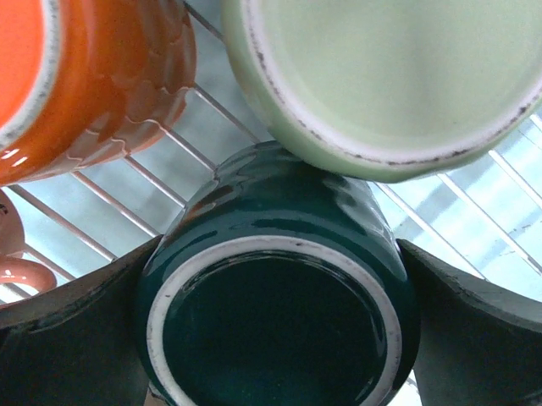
Q1. What's the spatial distance between the pale green mug at pixel (402, 68) and the dark teal mug at pixel (275, 338), in centimetres?
A1. Approximately 7 cm.

Q2. Looking from the camera, how much further away is the surface at (205, 79) than the pale green mug at pixel (402, 68), in centimetres?
A2. It's 13 cm farther away.

Q3. Does the dark teal mug at pixel (275, 338) lie beyond 15 cm of the camera?
A3. No.

Q4. From the surface at (407, 235), how far is the orange mug at pixel (97, 85), in centimetres?
A4. Close to 19 cm.

